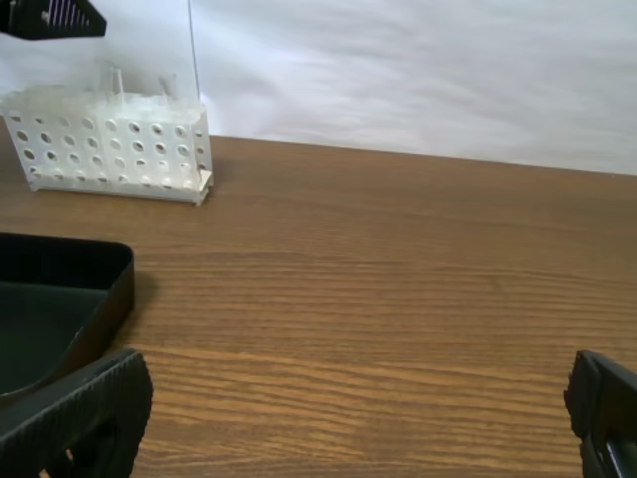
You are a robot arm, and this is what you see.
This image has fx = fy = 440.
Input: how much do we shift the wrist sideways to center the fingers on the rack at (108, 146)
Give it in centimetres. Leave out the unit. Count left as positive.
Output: 25.3
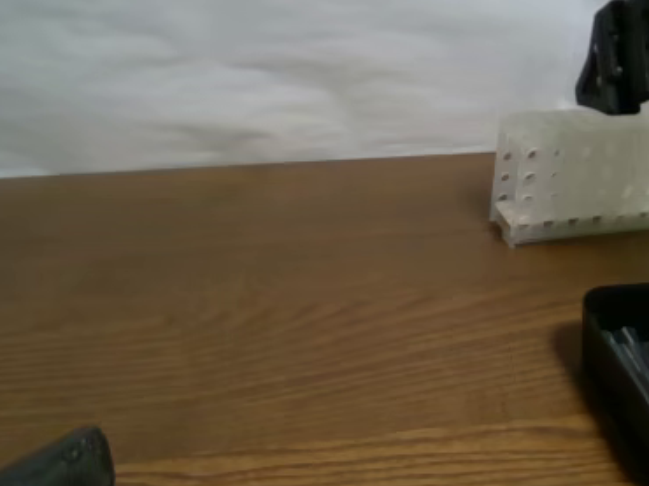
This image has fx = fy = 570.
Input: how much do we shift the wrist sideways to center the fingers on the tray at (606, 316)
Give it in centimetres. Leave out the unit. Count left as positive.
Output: -12.4
